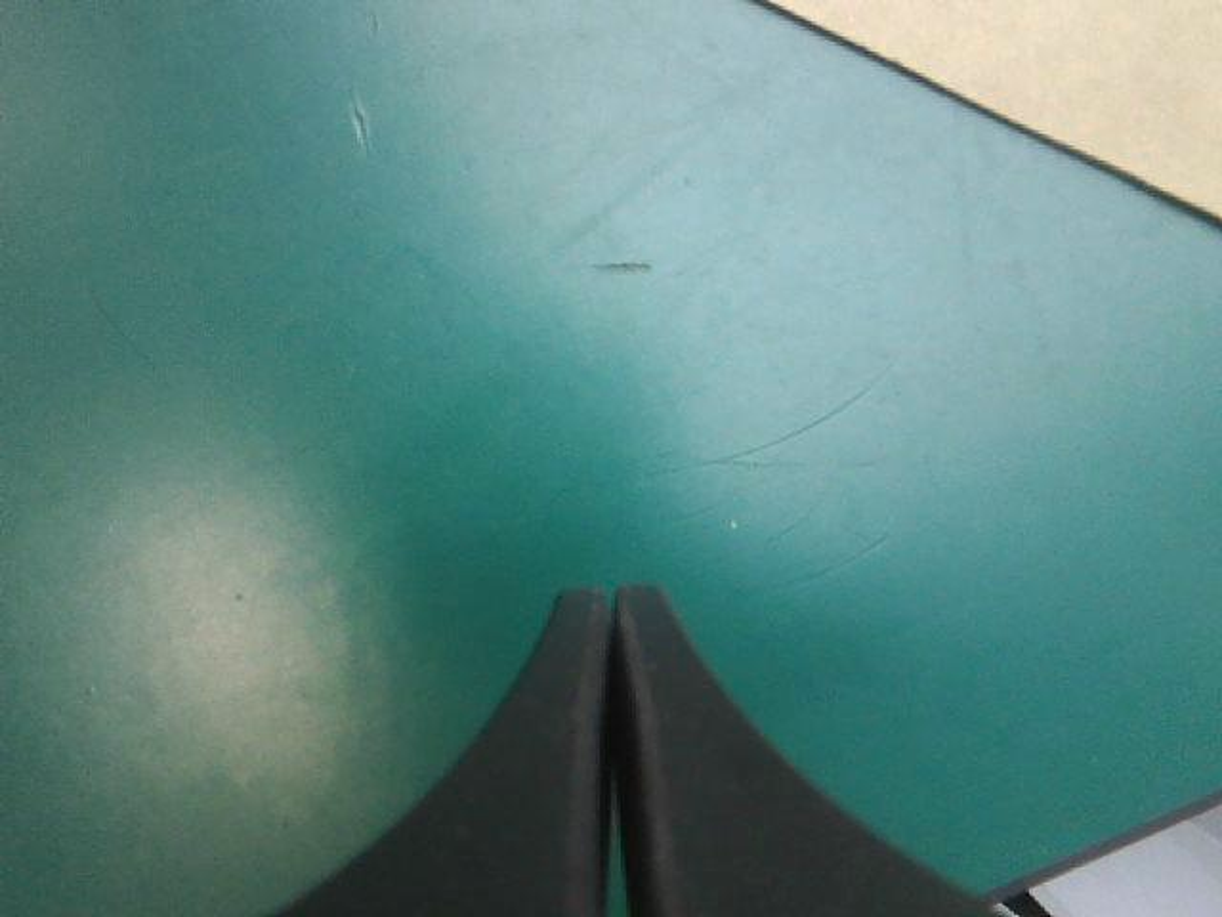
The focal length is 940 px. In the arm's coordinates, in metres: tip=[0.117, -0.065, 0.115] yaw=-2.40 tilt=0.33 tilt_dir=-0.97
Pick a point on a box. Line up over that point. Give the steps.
Box: pixel (1089, 79)
Spot straight below the gripper: (602, 597)
Error right in the picture ≈ 0.080 m
Error up in the picture ≈ 0.081 m
Picture right, in the arm's axes = (cos(yaw), sin(yaw)) = (cos(-2.40), sin(-2.40)) = (-0.737, -0.675)
Picture up, in the arm's axes = (-sin(yaw), cos(yaw)) = (0.675, -0.737)
Move = error right × picture right + error up × picture up = 0.080 × (-0.737, -0.675) + 0.081 × (0.675, -0.737) = (-0.004, -0.114) m
Target = tip + move = (0.117, -0.065) + (-0.004, -0.114) = (0.113, -0.179) m
Distance to move = √((-0.004)² + (-0.114)²) = 0.114 m
Already lined up (within 0.02 m)? 0.114 ≥ 0.02, so no
